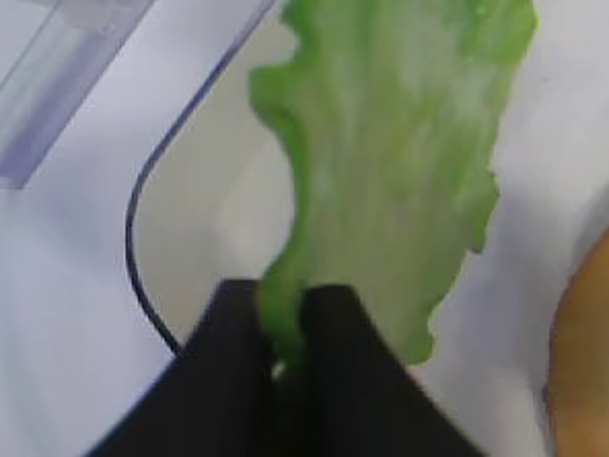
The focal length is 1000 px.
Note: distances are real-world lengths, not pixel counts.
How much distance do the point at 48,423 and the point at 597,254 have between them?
0.179 meters

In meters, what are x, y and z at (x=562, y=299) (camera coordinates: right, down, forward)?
(0.052, 0.014, 0.207)

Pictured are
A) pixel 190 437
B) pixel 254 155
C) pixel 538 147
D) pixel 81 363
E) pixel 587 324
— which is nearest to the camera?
pixel 190 437

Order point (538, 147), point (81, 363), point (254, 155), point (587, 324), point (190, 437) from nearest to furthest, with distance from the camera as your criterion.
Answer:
point (190, 437) → point (587, 324) → point (538, 147) → point (254, 155) → point (81, 363)

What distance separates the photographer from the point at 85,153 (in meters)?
0.306

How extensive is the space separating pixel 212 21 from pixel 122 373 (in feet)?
0.342

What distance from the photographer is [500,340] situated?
0.231m

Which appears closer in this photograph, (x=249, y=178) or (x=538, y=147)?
(x=538, y=147)

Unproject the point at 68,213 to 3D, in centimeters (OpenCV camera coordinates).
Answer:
(-7.2, -0.5, 30.8)

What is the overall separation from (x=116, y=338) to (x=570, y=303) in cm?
14.2

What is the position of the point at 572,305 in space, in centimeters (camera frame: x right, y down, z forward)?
(5.4, 1.5, 20.5)

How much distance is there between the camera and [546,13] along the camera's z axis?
22.6 cm

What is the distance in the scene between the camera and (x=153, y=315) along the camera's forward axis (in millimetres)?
255

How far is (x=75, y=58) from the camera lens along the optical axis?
309mm

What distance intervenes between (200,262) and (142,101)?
56mm

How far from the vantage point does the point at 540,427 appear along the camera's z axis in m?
0.226

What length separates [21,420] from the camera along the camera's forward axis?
12.35 inches

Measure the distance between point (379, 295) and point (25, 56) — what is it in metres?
0.211

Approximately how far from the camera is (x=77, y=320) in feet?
0.996

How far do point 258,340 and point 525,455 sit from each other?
0.139 metres

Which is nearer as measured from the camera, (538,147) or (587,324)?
(587,324)

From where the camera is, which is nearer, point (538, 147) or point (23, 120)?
point (538, 147)

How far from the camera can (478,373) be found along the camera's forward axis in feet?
0.768
